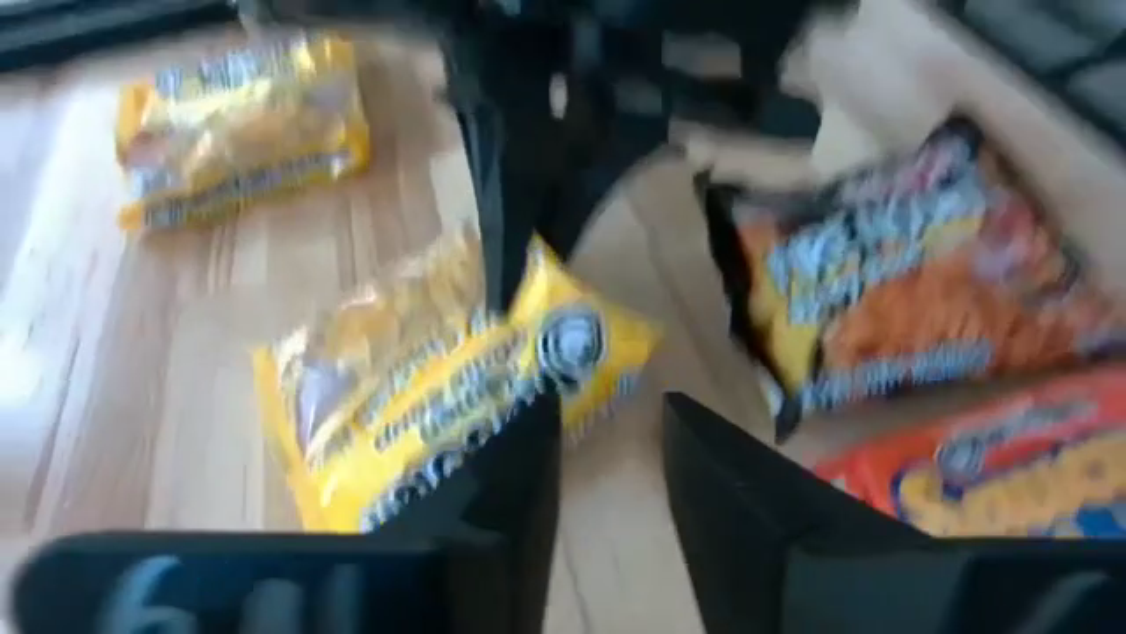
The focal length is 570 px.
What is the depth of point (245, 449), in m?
0.226
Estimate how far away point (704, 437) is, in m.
0.085
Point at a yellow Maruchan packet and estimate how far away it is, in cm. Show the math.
Pixel: (240, 124)
Endpoints: (121, 164), (360, 97)
Size in the image = sqrt((360 - 121)^2 + (164 - 97)^2) = 248 px
Actual size: about 12.5 cm
Distance from the camera = focal length * actual size / size in the image = 570 * 12.5 / 248 = 28.7 cm
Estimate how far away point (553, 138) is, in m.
0.176
